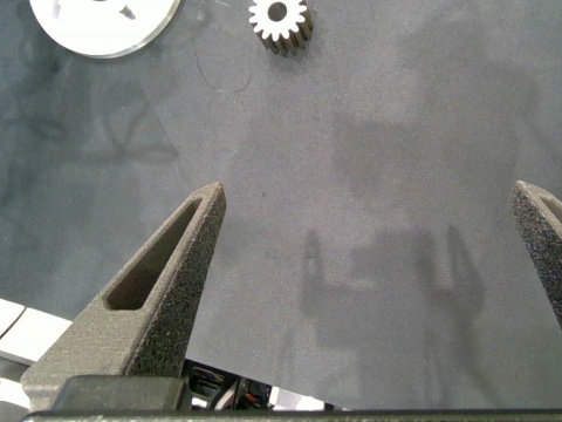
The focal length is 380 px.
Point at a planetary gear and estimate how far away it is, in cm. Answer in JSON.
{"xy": [282, 19], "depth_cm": 27.6}
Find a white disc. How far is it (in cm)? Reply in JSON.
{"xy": [102, 28], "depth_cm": 30.4}
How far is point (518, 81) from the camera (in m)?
0.268
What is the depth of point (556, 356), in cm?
25.9
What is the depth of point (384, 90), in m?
0.281
